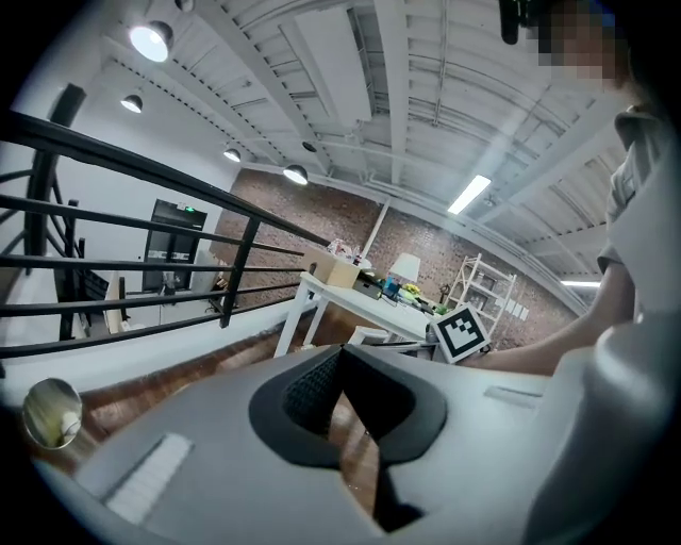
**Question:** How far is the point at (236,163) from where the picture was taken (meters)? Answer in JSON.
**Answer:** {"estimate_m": 4.774}

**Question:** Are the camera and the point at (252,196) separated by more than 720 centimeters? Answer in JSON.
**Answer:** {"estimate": false}

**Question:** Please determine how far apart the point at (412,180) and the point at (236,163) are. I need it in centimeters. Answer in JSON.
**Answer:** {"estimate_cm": 602.5}

